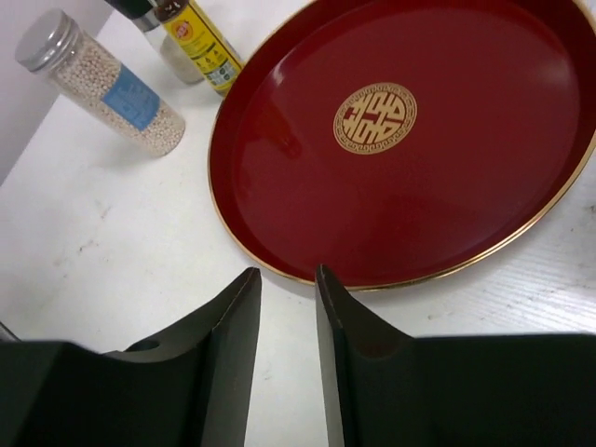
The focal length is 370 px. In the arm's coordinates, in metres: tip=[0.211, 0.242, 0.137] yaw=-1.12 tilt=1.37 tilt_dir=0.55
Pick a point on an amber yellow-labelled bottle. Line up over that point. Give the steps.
Amber yellow-labelled bottle: pixel (182, 19)
Where the gripper would land: (369, 327)
Gap right in the picture ~ -0.112 m
Gap up in the picture ~ 0.258 m
Picture right, in the arm's axes = (cos(yaw), sin(yaw)) = (cos(-1.12), sin(-1.12)) = (0.436, -0.900)
Picture up, in the arm's axes = (-sin(yaw), cos(yaw)) = (0.900, 0.436)
Move = gap right * picture right + gap up * picture up = -0.112 * (0.436, -0.900) + 0.258 * (0.900, 0.436) = (0.183, 0.213) m
Target = tip + move = (0.211, 0.242) + (0.183, 0.213) = (0.394, 0.455) m
Distance to move = sqrt(0.183**2 + 0.213**2) = 0.281 m
Lined up before moving (within 0.02 m)? 0.281 >= 0.02, so no
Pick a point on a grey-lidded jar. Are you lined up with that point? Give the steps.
Grey-lidded jar: pixel (54, 48)
Where the gripper would land: (369, 327)
Gap right in the picture ~ -0.199 m
Gap up in the picture ~ 0.215 m
Picture right, in the arm's axes = (cos(yaw), sin(yaw)) = (cos(-1.12), sin(-1.12)) = (0.436, -0.900)
Picture up, in the arm's axes = (-sin(yaw), cos(yaw)) = (0.900, 0.436)
Move = gap right * picture right + gap up * picture up = -0.199 * (0.436, -0.900) + 0.215 * (0.900, 0.436) = (0.107, 0.273) m
Target = tip + move = (0.211, 0.242) + (0.107, 0.273) = (0.318, 0.515) m
Distance to move = sqrt(0.107**2 + 0.273**2) = 0.293 m
Lined up (within 0.02 m)? 0.293 >= 0.02, so no
